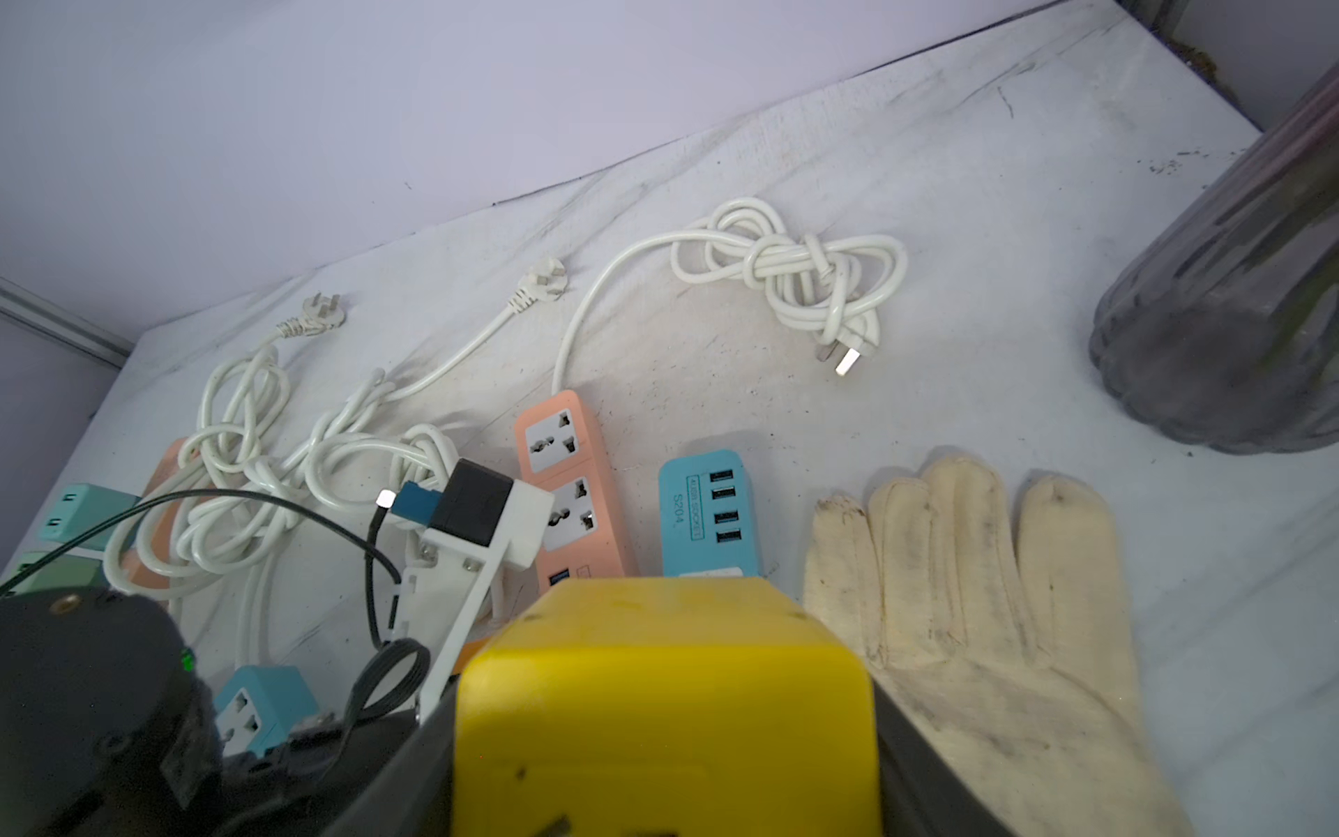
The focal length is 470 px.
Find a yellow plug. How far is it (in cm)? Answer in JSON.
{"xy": [667, 710], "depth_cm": 6.8}
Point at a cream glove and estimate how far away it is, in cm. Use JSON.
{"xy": [978, 617], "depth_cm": 21.3}
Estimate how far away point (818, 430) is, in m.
0.285
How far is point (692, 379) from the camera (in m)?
0.329
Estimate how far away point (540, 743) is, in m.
0.066
